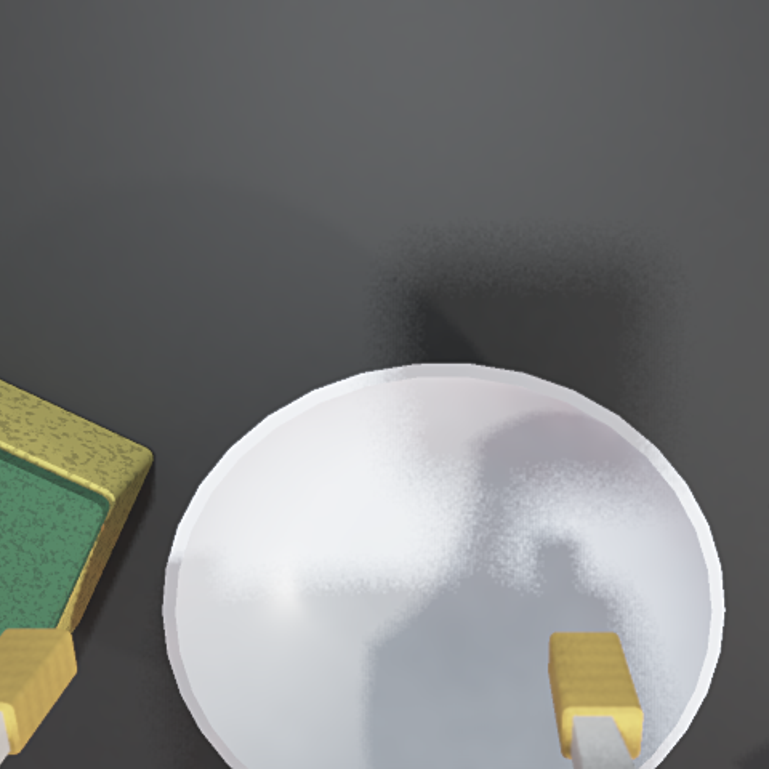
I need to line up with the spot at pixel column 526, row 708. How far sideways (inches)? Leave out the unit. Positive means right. +1.6
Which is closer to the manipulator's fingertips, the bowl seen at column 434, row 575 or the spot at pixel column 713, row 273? bowl seen at column 434, row 575
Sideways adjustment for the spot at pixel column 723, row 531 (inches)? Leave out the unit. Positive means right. +3.8
